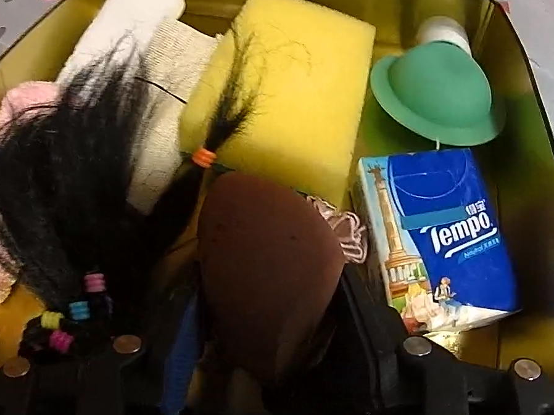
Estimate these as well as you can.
Work out how far the yellow sponge near (308, 55) is from the camera's viewpoint.
A: 7.8 cm
B: 32.5 cm
C: 15.9 cm
D: 66.4 cm

C

Can the hand, opened 9.5 cm, get around the brown sponge near (271, 255)?
A: No
B: Yes

B

How far is the brown sponge near (271, 255) from where the picture was taken?
A: 13.7 cm
B: 9.8 cm

B

